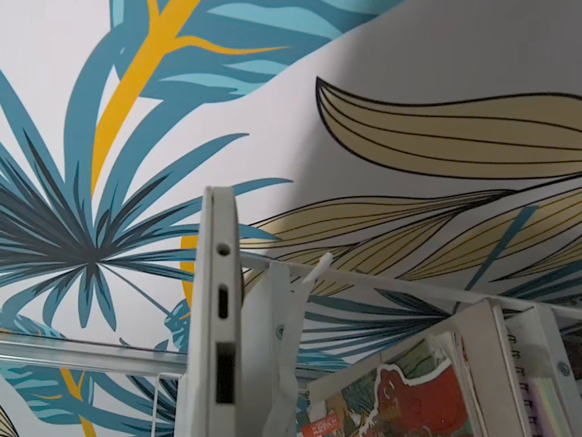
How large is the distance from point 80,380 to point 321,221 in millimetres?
507

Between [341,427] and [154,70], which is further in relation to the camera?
[341,427]

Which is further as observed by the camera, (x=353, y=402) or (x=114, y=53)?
(x=353, y=402)

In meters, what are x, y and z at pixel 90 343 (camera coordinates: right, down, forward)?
(-0.312, 0.179, 0.667)

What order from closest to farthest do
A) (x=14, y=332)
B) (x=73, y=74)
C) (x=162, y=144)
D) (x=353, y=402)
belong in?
(x=73, y=74) < (x=162, y=144) < (x=353, y=402) < (x=14, y=332)

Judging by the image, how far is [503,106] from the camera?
28.4cm

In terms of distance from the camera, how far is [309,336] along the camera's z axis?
2.042ft

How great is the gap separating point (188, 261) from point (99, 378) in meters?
0.365

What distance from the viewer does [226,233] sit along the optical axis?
111 mm

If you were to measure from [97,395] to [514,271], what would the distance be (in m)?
0.580

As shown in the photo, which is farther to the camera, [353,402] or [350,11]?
[353,402]

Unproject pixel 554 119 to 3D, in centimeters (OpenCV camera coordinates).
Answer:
(14.9, -5.4, 29.6)

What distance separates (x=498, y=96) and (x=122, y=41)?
8.27 inches

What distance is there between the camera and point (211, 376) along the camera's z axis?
90 millimetres

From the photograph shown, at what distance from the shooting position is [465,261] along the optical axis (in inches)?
17.64

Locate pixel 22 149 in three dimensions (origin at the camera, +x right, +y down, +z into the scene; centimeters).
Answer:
(-19.3, -4.6, 29.8)

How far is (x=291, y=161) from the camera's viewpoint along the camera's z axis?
32.0cm

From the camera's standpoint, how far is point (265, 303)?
0.250 m

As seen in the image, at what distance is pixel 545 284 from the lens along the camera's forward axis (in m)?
0.489

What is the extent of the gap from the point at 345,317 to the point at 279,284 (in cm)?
32.6

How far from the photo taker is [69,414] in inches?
25.30

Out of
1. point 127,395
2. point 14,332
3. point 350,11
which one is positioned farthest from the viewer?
point 127,395

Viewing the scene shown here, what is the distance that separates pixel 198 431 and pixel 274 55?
198mm
